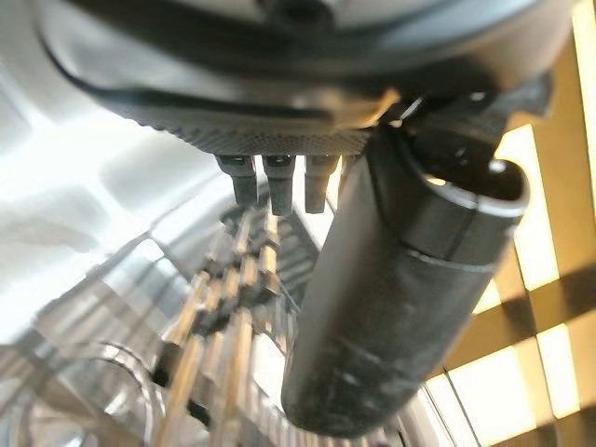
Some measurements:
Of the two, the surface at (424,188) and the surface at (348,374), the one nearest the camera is the surface at (424,188).
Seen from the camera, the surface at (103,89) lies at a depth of 51 mm.
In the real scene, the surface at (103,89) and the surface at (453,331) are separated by 85 mm, point to point.
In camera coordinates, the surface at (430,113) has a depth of 53 mm.
